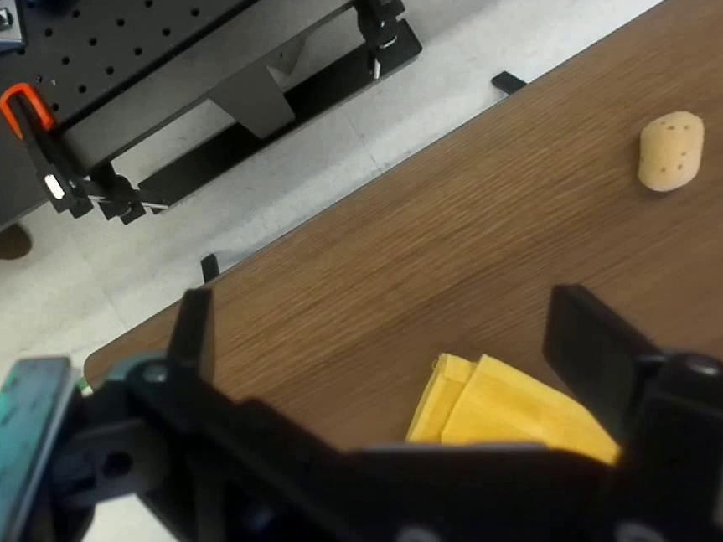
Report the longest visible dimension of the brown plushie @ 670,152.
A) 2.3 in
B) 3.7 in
A
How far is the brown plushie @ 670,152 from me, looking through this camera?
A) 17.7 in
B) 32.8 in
A
